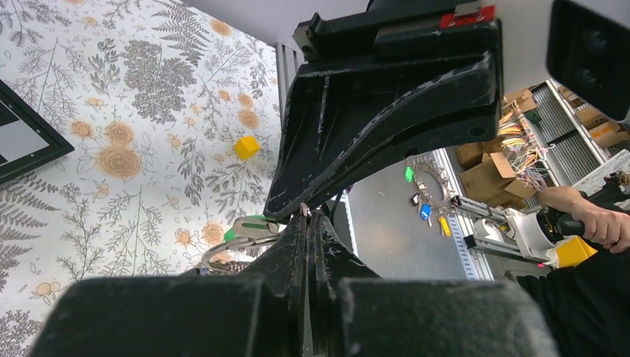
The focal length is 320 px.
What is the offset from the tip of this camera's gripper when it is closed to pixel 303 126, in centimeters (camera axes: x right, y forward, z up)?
(-0.5, 3.0, 4.9)

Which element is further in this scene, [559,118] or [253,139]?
[559,118]

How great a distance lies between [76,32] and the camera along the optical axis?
0.428m

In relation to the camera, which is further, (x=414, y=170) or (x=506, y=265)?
(x=506, y=265)

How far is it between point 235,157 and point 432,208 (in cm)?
49.7

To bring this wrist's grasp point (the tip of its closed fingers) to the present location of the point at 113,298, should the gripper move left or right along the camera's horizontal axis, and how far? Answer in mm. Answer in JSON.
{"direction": "left", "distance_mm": 18}

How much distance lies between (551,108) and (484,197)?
5.974ft

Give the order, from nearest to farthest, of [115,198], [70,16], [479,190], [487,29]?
[487,29] → [115,198] → [70,16] → [479,190]

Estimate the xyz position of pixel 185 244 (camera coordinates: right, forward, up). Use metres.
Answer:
(-0.157, 0.381, -0.075)

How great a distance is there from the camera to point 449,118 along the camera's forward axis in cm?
15.1

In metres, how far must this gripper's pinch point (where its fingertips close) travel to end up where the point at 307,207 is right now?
0.014

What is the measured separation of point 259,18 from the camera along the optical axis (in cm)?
66.2

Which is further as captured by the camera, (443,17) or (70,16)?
(70,16)

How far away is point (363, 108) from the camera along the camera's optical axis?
163 millimetres

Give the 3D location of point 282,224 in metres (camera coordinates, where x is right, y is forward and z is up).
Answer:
(-0.018, 0.169, -0.022)

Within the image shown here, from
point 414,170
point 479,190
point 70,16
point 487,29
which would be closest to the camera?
point 487,29

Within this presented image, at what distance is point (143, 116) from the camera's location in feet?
1.405

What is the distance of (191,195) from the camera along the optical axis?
1.364ft

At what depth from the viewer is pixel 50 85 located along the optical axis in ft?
1.226

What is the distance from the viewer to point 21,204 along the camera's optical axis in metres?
0.306

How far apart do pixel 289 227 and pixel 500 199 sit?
3.127 meters

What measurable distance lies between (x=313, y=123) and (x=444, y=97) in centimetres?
6.9

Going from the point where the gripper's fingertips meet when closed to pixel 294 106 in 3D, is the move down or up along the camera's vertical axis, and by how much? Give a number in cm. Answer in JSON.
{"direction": "up", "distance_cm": 6.1}

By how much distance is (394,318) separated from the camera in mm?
30

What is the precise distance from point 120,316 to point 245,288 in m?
0.012

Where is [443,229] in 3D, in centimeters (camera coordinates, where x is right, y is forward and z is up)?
(30.0, 75.2, -11.2)

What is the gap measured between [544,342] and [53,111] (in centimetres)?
47.4
